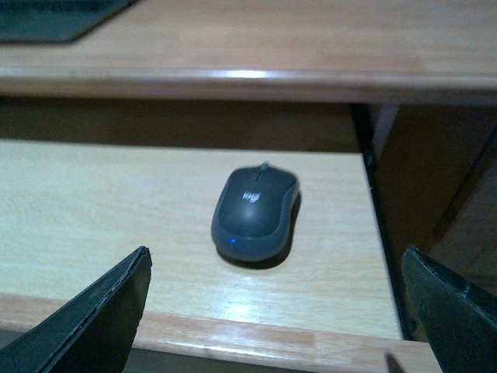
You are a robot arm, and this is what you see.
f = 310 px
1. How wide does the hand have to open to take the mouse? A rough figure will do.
Approx. 6 centimetres.
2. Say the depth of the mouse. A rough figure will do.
Approx. 22 centimetres.
